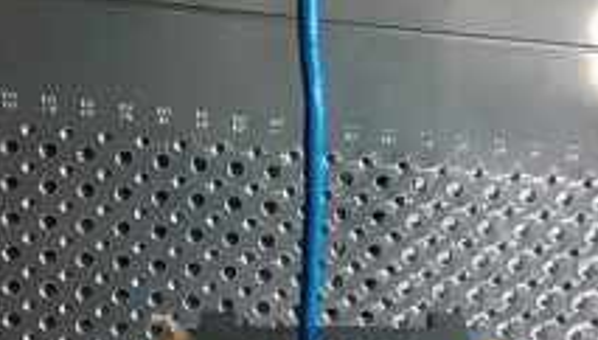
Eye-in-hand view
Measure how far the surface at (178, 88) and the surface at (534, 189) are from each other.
Roughly 19.8 cm.
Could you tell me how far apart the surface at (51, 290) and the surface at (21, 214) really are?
Somewhere around 4.7 cm.
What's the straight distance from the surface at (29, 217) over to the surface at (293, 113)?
Around 15.5 cm.
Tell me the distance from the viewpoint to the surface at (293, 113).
Looks like 44.9 cm.
